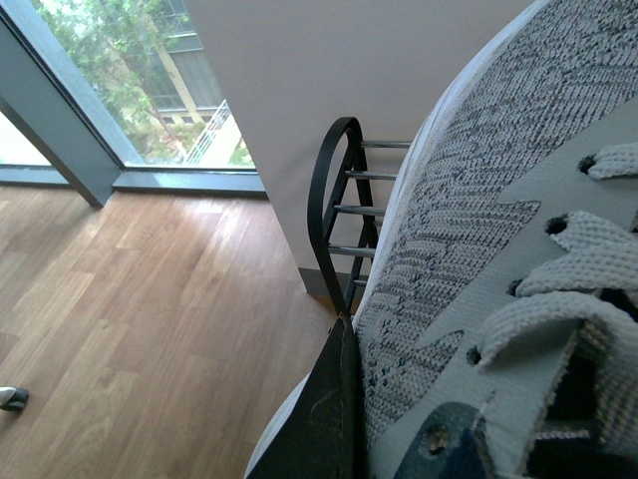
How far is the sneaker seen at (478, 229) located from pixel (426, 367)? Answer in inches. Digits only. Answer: 1.1
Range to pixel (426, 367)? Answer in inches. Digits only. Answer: 2.7
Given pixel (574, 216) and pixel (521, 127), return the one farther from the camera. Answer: pixel (521, 127)
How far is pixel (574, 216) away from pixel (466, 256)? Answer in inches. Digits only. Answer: 0.8
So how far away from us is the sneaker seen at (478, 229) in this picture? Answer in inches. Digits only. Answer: 3.0
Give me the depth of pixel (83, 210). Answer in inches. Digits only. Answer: 58.7
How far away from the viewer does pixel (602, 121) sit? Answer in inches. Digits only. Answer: 2.9
